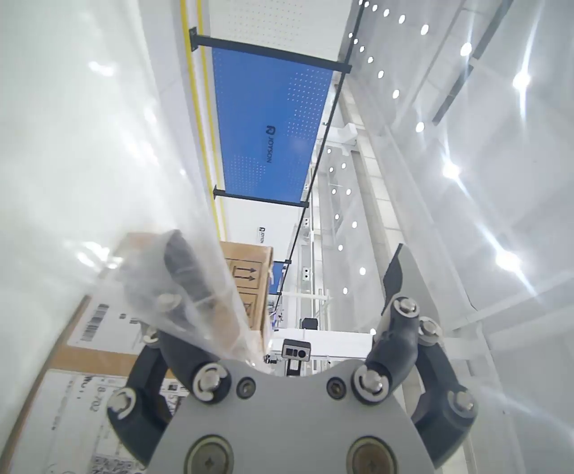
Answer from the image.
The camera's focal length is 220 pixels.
- Camera-to-spot at (212, 351) range?
- 0.07 meters
- Which has more distance from the camera: the spot at (457, 163) or the spot at (255, 89)?
- The spot at (457, 163)
- Say how much deeper the spot at (302, 75) sits than the spot at (210, 326).
- 1.56 meters
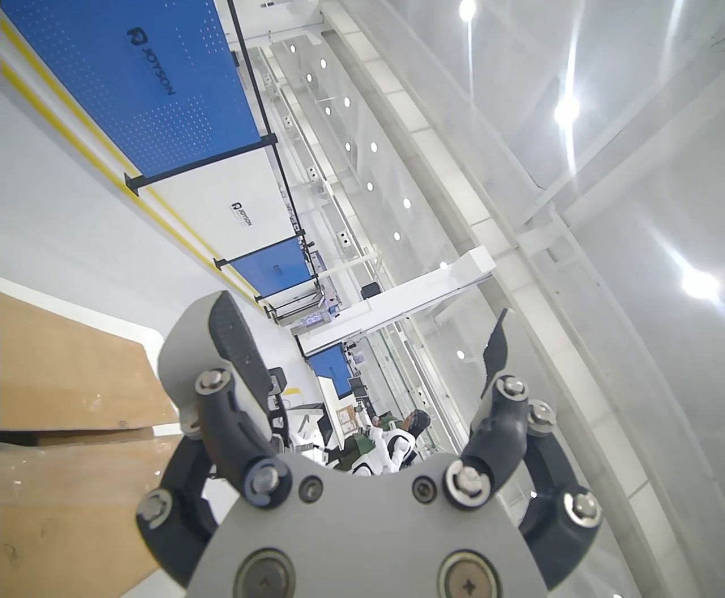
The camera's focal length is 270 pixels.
- Camera-to-spot at (214, 216) range?
- 2.59 meters
- Which has more distance from the camera: the spot at (397, 154) or the spot at (177, 149)?
- The spot at (397, 154)
- Say how much deeper the spot at (448, 249) sits than the spot at (118, 125).
- 4.68 meters
